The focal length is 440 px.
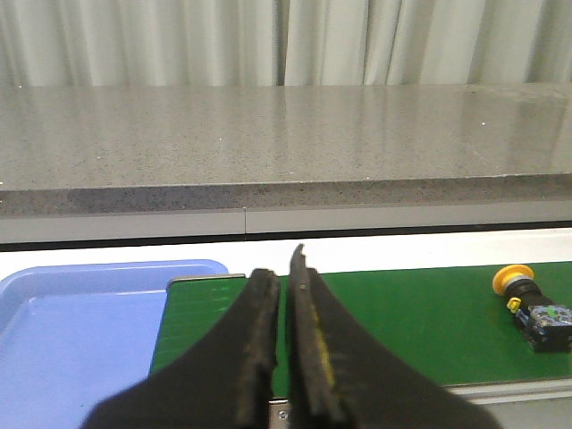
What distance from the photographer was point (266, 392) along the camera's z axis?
84 mm

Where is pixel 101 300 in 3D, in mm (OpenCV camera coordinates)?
(-219, 125, 522)

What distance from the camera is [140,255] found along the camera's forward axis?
612mm

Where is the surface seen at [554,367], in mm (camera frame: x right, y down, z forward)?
(211, 137, 348)

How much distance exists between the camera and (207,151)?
718mm

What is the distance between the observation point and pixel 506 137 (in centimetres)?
79.4

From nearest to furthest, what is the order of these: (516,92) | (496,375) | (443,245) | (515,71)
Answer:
(496,375) → (443,245) → (516,92) → (515,71)

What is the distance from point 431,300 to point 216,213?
0.321 m

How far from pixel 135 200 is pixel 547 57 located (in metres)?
1.157

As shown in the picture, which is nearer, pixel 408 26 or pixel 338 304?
pixel 338 304

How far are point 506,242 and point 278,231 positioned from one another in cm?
33.3

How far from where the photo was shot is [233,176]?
62.5 centimetres

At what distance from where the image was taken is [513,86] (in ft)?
3.831

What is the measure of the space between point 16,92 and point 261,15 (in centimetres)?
61.9

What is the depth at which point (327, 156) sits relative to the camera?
70.8cm

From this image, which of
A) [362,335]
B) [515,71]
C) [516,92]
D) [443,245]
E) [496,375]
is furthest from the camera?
[515,71]

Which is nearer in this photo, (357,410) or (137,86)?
(357,410)

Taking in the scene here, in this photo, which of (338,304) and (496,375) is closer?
(338,304)

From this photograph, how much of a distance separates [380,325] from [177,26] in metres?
0.939

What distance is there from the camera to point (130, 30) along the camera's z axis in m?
1.078

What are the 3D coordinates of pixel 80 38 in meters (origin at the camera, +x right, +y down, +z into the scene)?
(-0.507, -0.383, 1.088)

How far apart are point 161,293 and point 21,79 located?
2.912ft

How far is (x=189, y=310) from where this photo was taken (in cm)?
41.1
